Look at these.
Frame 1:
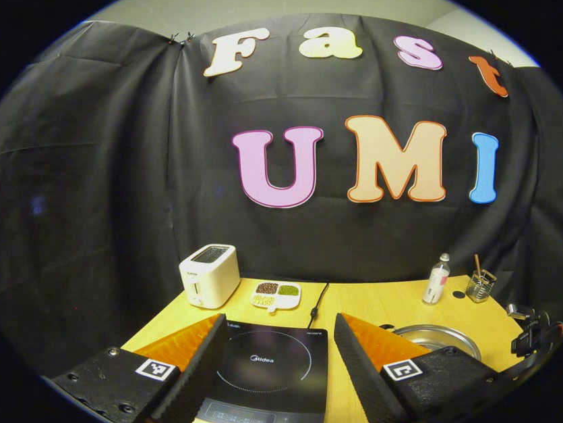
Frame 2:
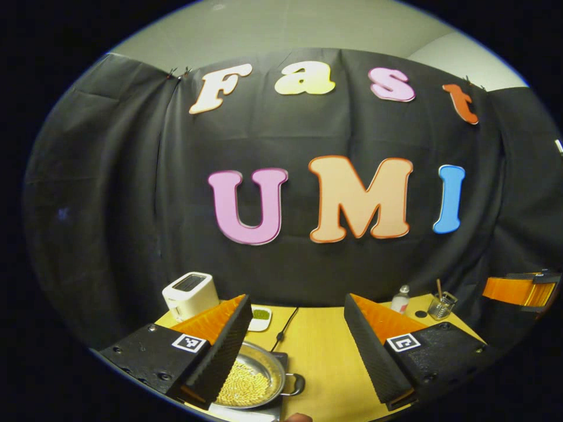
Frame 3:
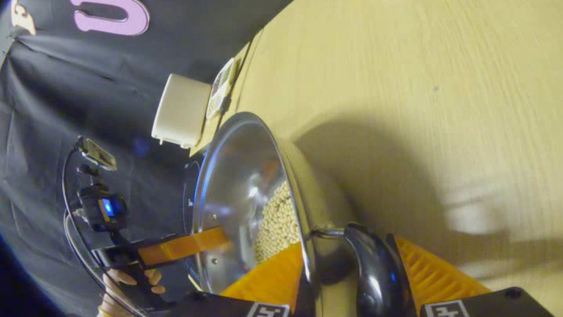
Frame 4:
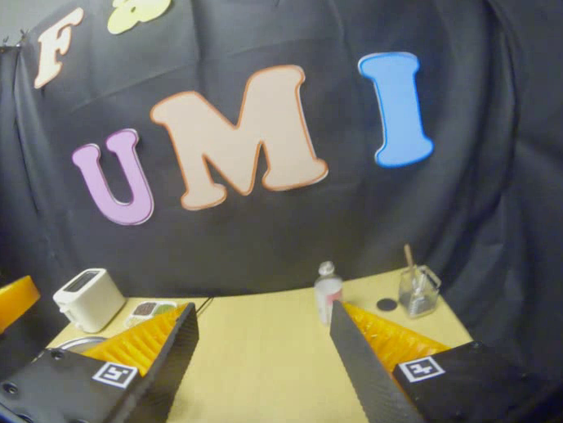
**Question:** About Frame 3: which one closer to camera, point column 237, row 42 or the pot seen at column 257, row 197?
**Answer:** It's the pot seen at column 257, row 197.

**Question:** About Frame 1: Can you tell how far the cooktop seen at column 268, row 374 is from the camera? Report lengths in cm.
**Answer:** I'd say 28.9 centimeters.

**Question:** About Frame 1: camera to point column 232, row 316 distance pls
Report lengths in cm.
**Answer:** Depth: 52.6 centimeters.

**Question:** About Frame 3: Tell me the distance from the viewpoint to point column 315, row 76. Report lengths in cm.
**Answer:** Close to 29.9 centimeters.

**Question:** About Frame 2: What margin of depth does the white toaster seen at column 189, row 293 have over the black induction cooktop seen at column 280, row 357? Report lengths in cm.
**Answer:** Something like 15.8 centimeters.

